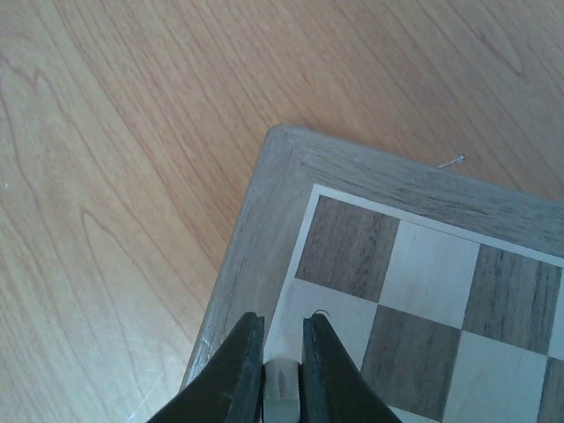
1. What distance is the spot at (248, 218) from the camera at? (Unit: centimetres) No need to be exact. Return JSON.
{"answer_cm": 12}
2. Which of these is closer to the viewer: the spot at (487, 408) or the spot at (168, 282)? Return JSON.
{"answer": "spot at (487, 408)"}
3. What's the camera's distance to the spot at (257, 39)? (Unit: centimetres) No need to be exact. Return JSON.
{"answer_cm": 16}
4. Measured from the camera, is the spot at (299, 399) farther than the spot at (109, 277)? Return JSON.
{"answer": false}
